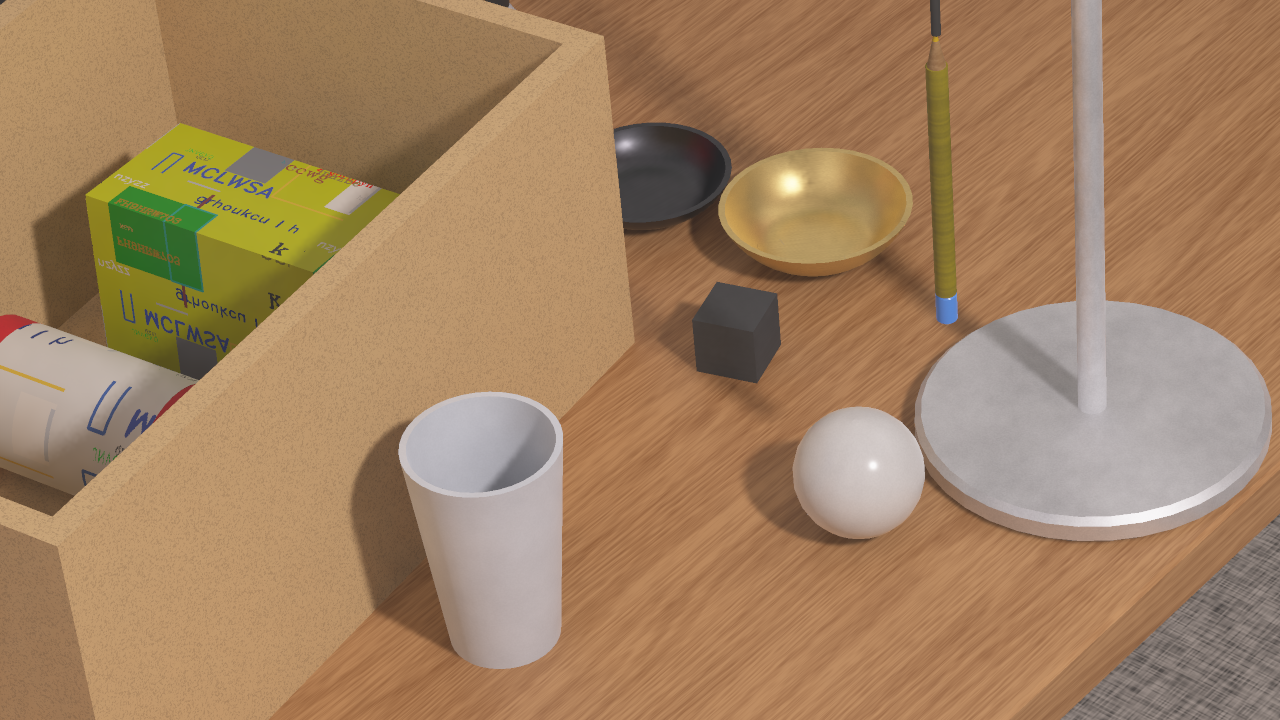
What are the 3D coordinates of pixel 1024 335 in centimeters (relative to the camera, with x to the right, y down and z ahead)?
(17.3, -1.1, 187.3)

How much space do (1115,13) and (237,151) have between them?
0.480 m

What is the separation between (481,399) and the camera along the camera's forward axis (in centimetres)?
172.6

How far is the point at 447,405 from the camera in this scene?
1.724 metres

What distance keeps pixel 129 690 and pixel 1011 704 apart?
36.0 cm

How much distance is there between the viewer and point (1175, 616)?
298.3 centimetres

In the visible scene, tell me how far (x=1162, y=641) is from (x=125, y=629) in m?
1.461

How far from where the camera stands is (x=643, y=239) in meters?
1.976

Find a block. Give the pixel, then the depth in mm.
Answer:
(736, 332), 1869 mm

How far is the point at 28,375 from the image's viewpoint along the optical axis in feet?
5.978

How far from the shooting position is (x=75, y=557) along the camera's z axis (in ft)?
5.184

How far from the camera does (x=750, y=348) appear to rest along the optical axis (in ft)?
6.141

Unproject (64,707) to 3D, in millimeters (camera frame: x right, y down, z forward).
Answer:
(-226, 136, 1631)

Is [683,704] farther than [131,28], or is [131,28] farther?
[131,28]

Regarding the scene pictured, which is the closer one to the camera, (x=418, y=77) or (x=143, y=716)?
(x=143, y=716)

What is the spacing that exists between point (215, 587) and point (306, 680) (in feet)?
0.318

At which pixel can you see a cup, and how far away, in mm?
[491, 521], 1685 mm

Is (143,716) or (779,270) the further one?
(779,270)

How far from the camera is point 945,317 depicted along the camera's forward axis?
169.5cm
